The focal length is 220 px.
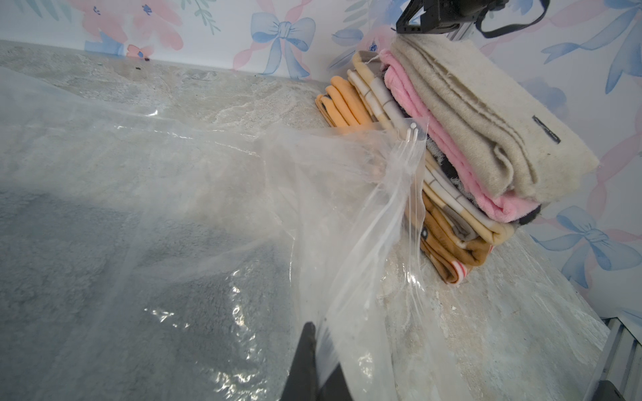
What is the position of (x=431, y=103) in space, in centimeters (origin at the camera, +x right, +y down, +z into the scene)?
(18.3, -15.1, 35.7)

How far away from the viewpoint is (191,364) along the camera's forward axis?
7.74 inches

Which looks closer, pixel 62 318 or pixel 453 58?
pixel 62 318

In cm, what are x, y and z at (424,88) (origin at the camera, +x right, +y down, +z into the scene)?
(17.5, -17.6, 36.3)

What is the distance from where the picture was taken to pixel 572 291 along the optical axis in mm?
473

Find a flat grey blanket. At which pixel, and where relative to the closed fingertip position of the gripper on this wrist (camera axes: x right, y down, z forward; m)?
(104, 278), offset (-0.196, 0.014, 0.112)

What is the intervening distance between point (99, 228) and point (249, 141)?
212 mm

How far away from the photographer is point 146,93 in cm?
34.2

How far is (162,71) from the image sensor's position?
0.38m

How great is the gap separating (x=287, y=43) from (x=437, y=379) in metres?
0.61

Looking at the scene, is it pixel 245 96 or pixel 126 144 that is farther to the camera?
pixel 245 96

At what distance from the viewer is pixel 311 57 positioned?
54.0 cm

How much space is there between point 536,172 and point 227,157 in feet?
1.35

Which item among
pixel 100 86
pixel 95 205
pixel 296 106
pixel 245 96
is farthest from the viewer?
pixel 296 106

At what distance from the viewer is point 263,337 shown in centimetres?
22.7

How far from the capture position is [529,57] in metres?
0.54

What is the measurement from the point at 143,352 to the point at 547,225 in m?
0.80

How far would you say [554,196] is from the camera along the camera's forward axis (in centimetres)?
30.1
